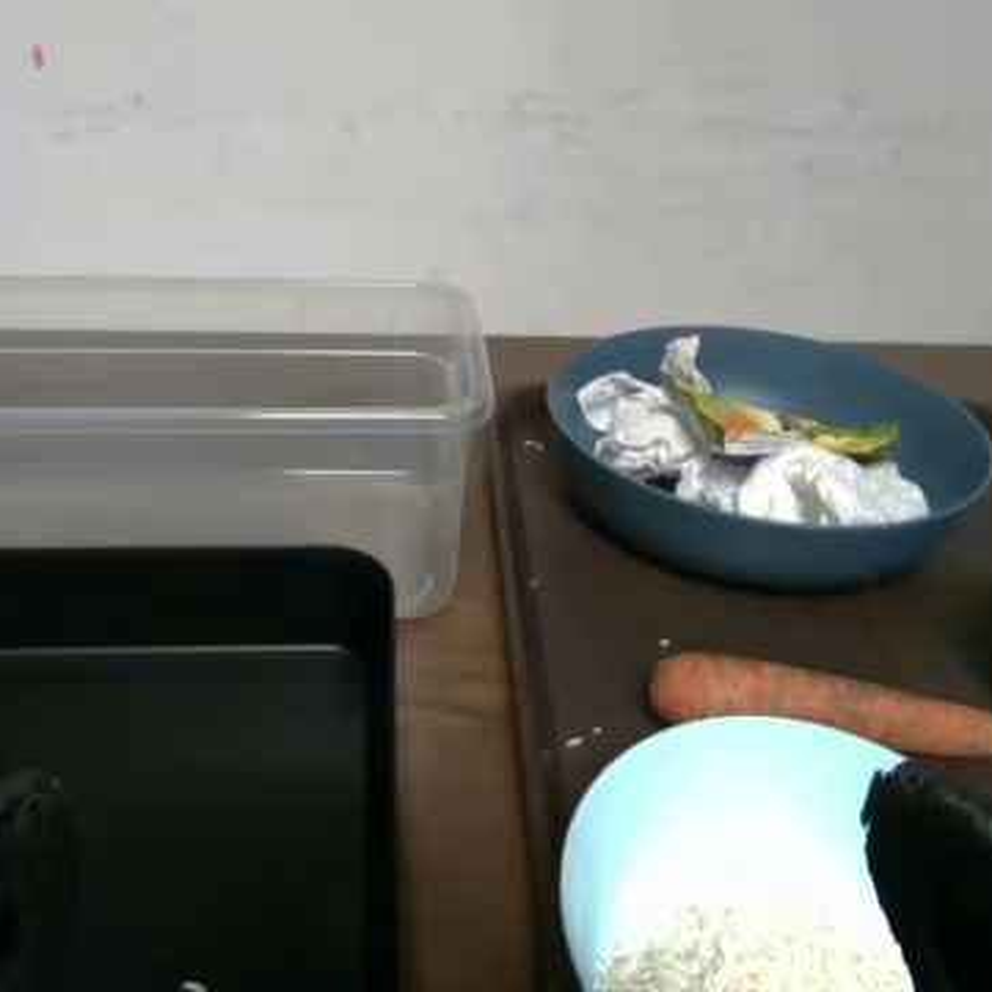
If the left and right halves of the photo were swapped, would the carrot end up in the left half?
yes

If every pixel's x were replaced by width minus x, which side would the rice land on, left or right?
left

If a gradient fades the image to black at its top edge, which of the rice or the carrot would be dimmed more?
the carrot

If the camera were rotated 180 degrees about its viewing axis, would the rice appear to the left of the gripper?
yes

